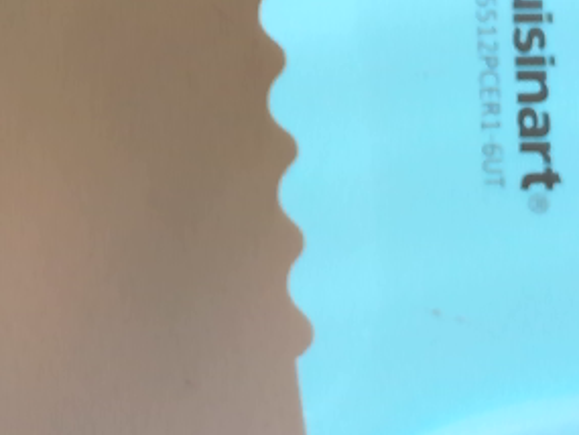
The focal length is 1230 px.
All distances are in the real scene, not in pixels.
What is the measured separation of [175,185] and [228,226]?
0.014 meters

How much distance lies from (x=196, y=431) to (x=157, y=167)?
45mm

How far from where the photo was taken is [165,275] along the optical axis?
0.201 metres

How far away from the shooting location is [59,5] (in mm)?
164

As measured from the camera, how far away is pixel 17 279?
6.82 inches

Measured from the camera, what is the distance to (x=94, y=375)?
19.0 cm

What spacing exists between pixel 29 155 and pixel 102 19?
22 mm

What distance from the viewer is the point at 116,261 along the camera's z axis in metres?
0.193

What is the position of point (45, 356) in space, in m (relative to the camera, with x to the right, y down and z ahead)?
(-0.036, 0.020, 0.181)

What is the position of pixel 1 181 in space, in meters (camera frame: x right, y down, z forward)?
(-0.039, -0.005, 0.167)

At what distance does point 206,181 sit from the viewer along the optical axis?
20.5 cm

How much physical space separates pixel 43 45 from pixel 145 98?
0.026 m

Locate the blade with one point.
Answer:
(435, 76)

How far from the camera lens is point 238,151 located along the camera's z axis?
0.680 ft

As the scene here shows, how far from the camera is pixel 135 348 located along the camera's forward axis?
0.198 meters
